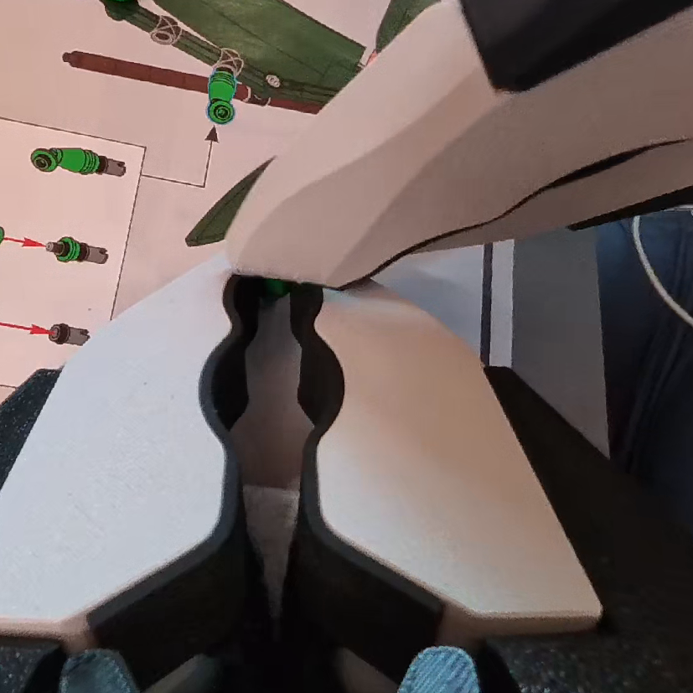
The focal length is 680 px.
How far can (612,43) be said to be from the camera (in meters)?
0.07

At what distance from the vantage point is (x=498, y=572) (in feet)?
0.23

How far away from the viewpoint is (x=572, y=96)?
7.6cm

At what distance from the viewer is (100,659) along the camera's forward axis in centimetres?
6.0

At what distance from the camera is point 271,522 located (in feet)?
0.44

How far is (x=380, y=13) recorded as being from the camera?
16.8 centimetres

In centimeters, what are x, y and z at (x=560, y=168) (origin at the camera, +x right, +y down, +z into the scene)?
(2.8, -2.4, 9.2)

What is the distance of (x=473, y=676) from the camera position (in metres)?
0.06

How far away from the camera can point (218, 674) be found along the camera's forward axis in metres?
0.13

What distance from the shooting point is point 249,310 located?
0.12 meters
